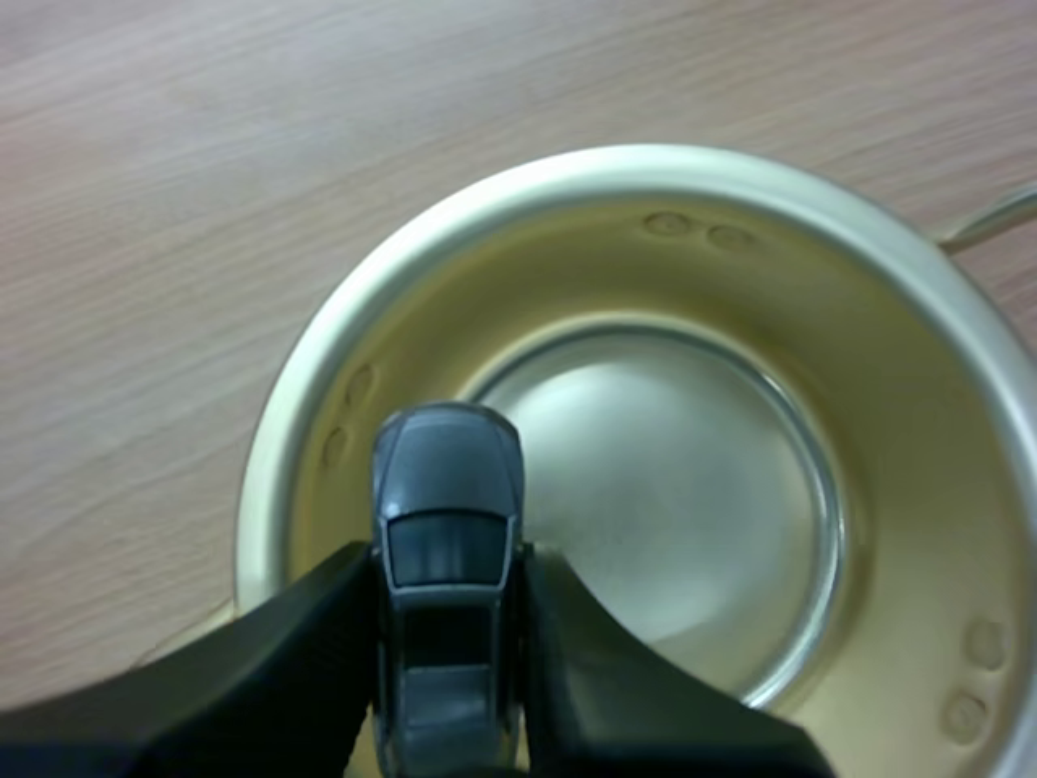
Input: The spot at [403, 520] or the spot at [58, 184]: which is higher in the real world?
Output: the spot at [403, 520]
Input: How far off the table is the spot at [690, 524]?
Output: 0.0 cm
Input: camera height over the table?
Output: 19.0 cm
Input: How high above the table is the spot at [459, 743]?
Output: 8.4 cm
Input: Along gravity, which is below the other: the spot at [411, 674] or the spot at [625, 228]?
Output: the spot at [625, 228]
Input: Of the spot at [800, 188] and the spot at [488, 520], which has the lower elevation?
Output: the spot at [800, 188]
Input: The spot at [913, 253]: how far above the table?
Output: 6.5 cm
